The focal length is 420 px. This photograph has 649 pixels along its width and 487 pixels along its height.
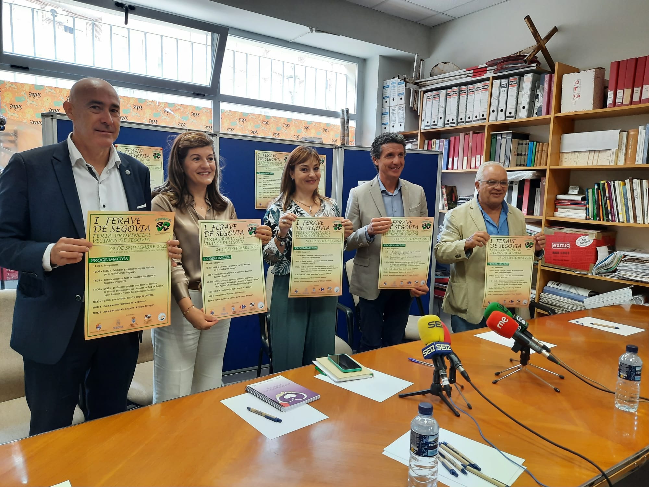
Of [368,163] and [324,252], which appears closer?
[324,252]

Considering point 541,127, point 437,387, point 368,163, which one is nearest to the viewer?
point 437,387

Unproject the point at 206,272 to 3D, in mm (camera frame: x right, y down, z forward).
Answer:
(-452, 112, 1595)

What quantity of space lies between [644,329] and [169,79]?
442cm

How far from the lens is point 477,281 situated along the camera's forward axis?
2277 millimetres

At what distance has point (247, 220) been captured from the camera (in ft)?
5.62

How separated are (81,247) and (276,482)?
94cm

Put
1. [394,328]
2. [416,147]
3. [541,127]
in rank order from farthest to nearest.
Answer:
[416,147] → [541,127] → [394,328]

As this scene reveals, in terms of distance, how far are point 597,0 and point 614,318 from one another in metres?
2.94

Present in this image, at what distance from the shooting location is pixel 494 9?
4.50 m

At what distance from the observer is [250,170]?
9.91ft

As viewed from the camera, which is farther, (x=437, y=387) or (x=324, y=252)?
(x=324, y=252)

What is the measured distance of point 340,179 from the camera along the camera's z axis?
10.8 ft

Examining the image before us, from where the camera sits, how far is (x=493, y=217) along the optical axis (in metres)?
2.43

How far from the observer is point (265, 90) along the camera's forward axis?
4914 millimetres

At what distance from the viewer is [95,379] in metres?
1.54

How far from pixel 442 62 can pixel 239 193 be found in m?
3.43

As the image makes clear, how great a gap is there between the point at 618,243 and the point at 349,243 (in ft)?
8.92

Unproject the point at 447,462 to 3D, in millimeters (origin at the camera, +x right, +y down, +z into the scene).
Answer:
(297, 527, 1006)

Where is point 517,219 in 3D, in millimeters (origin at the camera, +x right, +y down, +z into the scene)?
(1129, -141, 2443)

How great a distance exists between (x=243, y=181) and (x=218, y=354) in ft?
5.06

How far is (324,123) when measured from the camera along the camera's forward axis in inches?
215

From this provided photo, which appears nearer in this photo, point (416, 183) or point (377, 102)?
point (416, 183)
